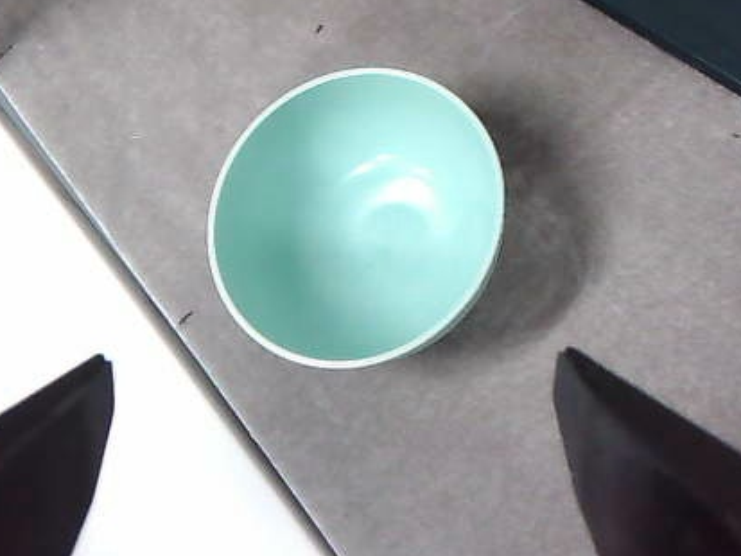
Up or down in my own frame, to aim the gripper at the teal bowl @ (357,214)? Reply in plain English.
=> Move the gripper down.
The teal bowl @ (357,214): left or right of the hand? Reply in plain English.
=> Confirmed: right.
